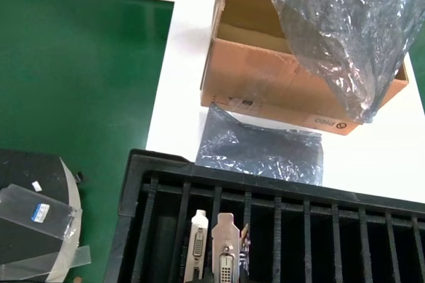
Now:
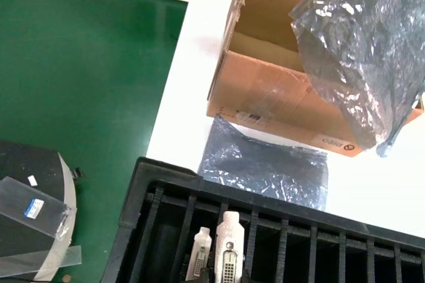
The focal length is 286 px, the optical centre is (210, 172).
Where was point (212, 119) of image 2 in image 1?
[207, 108]
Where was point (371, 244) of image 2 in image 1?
[363, 212]
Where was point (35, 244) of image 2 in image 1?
[45, 247]
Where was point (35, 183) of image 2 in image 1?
[39, 189]
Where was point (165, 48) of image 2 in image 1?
[157, 49]
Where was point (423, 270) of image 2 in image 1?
[414, 232]
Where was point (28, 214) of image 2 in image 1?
[35, 218]
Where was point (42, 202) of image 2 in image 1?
[48, 206]
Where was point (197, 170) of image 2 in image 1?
[195, 157]
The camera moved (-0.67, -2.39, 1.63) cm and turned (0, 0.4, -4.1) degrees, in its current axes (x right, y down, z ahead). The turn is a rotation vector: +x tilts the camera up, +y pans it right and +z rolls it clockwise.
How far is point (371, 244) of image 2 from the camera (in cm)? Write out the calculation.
Match in image 1: (363, 212)
Lens distortion: small
Corrected for the turn = (363, 212) rotated by (0, -0.4, 4.1) degrees = (357, 223)
Shift in y = 223 − 244 = -21 px
Pixels from centre = 223 − 172 = 51 px
Depth = (focal length × move down − pixels from centre × move ahead) ÷ shift = (286 × (-2.39) − 51 × 1.63) ÷ (-21) = (-683.54 − 83.13) ÷ (-21) = -766.67 ÷ (-21) = 36.5 cm
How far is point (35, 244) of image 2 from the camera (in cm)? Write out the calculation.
Match in image 1: (45, 247)
Lens distortion: small
Corrected for the turn = (45, 247) rotated by (0, -0.4, 4.1) degrees = (37, 235)
Shift in y = 235 − 244 = -9 px, too small to triangulate
Depth by eye ≈ 86.6 cm
